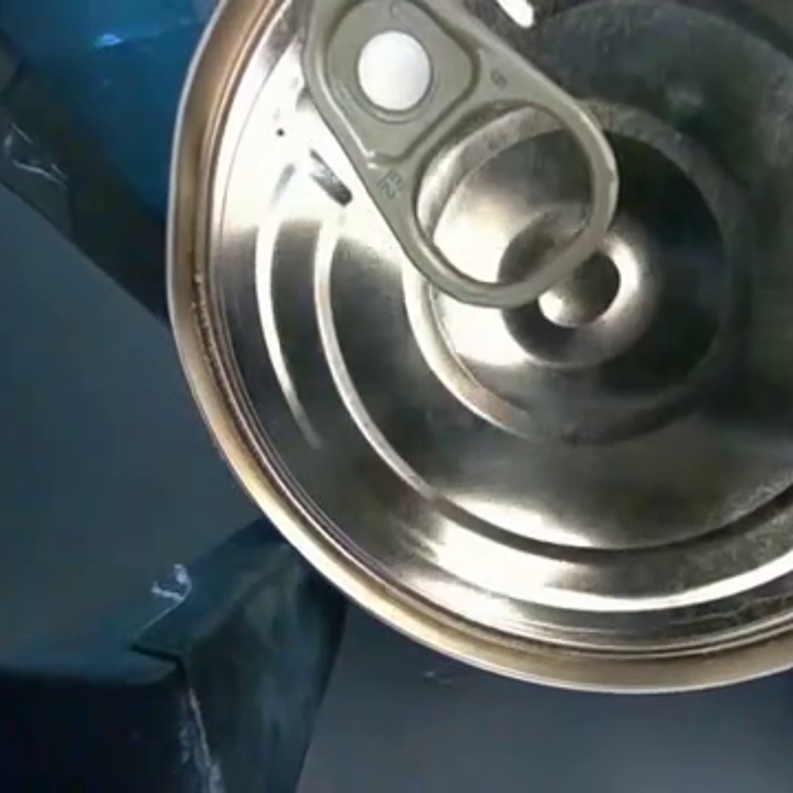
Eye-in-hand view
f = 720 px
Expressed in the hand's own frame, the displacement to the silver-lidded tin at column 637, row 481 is 0 cm right, 2 cm up and 2 cm back.
